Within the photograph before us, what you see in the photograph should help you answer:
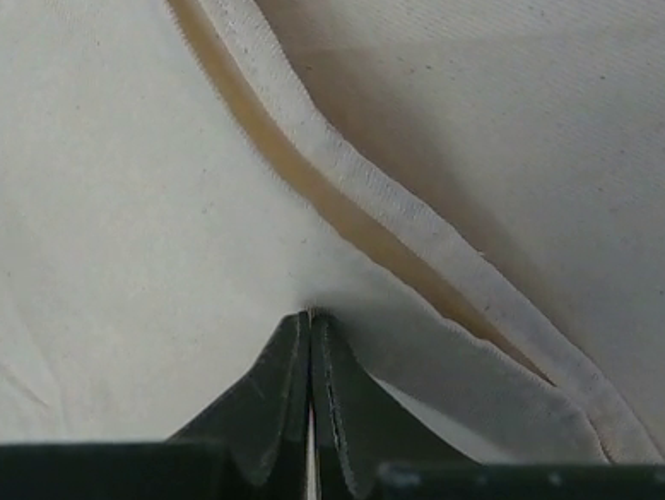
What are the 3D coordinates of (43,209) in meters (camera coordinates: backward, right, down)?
(-0.179, -0.078, -0.011)

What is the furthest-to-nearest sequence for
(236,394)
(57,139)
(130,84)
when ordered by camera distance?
(57,139) > (130,84) > (236,394)

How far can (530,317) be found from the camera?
0.398 feet

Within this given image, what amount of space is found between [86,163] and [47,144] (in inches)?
0.55

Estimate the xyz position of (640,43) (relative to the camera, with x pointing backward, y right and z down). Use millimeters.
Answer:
(-93, 42, -28)

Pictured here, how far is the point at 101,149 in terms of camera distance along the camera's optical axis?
156mm

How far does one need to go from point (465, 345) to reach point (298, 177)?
4.5cm

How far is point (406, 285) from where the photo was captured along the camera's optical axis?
5.08 inches

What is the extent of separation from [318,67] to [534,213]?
0.04m

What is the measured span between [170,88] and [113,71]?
16mm

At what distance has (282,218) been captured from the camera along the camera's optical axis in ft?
0.45

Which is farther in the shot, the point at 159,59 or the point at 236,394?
the point at 159,59

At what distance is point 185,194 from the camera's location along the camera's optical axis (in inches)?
5.87

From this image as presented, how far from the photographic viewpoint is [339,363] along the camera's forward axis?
110mm

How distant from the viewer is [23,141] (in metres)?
0.17

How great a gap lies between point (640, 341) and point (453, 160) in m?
0.04

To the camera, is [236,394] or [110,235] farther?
[110,235]

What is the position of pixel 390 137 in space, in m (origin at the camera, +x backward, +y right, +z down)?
(-0.119, 0.010, -0.020)

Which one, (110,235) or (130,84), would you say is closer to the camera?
(130,84)

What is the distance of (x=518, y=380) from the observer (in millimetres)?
126

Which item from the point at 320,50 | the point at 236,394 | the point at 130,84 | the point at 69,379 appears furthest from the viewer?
the point at 69,379

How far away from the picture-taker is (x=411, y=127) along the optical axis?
0.12 metres
